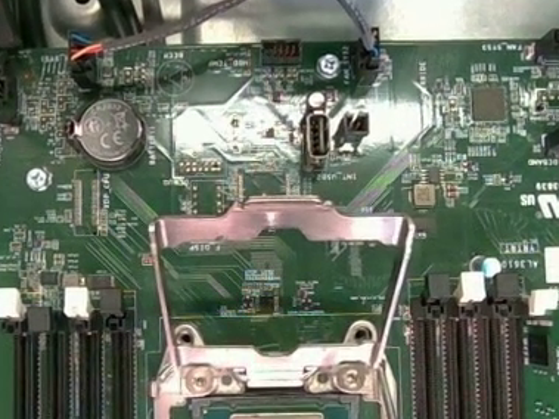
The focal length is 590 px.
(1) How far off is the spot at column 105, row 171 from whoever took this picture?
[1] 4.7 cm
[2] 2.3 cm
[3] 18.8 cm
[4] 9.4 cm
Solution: 3
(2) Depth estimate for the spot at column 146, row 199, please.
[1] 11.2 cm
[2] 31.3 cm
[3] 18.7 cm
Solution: 3
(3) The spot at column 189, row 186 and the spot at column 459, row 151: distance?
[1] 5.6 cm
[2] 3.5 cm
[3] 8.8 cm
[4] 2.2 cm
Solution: 3
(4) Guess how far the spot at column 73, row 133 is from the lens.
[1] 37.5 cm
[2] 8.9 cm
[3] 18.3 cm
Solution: 3
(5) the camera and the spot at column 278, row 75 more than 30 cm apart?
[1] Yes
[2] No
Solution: 2
